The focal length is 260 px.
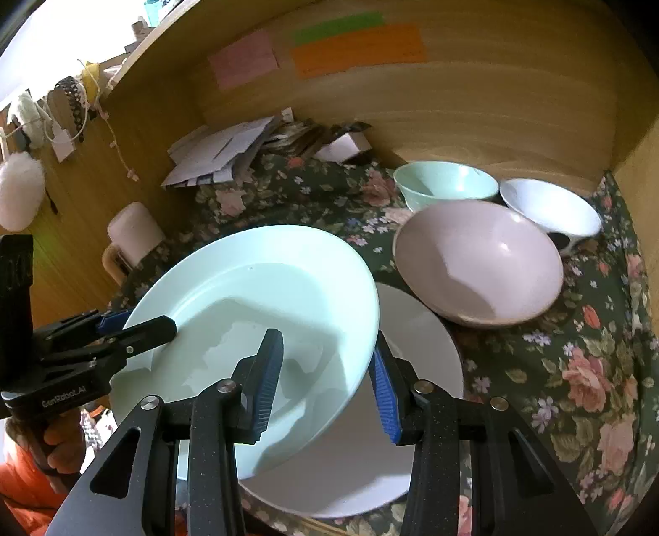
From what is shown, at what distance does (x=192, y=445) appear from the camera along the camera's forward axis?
1.85 inches

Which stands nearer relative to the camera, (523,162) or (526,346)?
(526,346)

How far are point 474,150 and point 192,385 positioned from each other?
0.443 metres

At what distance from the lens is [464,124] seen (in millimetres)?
304

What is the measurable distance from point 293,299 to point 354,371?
2.72 inches

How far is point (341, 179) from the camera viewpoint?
0.353 m

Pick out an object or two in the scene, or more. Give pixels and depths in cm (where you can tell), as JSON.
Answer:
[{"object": "mint plate", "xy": [262, 298], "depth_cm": 16.2}, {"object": "pink bowl", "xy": [476, 260], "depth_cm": 23.9}, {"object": "white bowl", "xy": [547, 208]}, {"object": "white plate", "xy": [418, 366]}, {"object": "floral cloth", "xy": [581, 374]}, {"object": "mint bowl", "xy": [444, 182], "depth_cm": 35.3}]

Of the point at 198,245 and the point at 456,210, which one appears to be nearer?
the point at 456,210

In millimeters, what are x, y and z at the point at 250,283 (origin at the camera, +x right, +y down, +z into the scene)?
(-54, 10, 171)

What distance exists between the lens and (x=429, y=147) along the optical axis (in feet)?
1.174

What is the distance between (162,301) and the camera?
0.558 feet

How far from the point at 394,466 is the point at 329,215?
12.88 inches

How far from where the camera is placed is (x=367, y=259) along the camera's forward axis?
0.968ft

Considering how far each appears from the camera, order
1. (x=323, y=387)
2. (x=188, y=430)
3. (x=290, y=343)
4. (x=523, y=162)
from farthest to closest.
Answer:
(x=523, y=162) → (x=290, y=343) → (x=323, y=387) → (x=188, y=430)

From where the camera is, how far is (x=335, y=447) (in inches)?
6.03

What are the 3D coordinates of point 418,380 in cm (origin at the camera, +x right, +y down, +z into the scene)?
(3.1, 3.8, 7.9)

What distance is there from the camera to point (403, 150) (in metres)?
0.382

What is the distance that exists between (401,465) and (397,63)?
1.467ft
